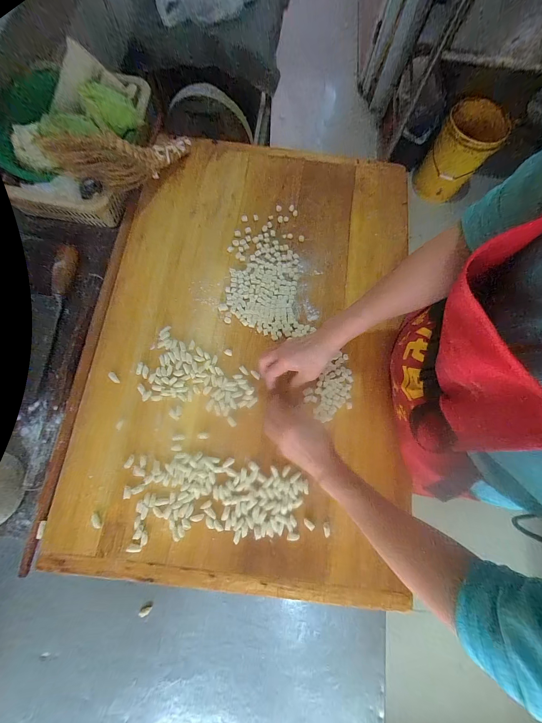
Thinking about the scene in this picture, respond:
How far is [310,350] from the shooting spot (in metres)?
0.393

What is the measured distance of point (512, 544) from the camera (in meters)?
0.340

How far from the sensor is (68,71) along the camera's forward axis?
505mm

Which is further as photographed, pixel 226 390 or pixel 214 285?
pixel 214 285

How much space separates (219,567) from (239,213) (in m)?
0.681

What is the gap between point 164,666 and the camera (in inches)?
16.23

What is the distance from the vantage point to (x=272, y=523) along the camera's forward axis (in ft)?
1.408

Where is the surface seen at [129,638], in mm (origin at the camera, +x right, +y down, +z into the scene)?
(-229, 448, 415)

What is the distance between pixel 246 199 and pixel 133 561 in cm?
73.4

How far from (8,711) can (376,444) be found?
70.8 cm

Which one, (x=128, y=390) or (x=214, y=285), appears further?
(x=214, y=285)

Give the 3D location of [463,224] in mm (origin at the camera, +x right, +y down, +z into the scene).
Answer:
(224, -160, 298)

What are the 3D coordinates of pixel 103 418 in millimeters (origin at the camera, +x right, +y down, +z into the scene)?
(-297, 101, 455)

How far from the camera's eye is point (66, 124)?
0.493 meters

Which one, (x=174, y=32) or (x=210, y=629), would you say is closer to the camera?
(x=210, y=629)

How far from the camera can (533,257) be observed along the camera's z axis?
184 millimetres

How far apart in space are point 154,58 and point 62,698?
153.8 cm

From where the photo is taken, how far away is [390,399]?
0.473m

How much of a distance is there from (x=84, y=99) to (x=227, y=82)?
2.919 feet

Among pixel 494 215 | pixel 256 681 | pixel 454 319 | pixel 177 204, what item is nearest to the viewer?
pixel 454 319

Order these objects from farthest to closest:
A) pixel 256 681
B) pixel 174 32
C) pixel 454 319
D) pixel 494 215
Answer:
pixel 174 32, pixel 256 681, pixel 494 215, pixel 454 319

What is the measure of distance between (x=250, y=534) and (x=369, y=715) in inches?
12.91

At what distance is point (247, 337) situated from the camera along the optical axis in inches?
20.02
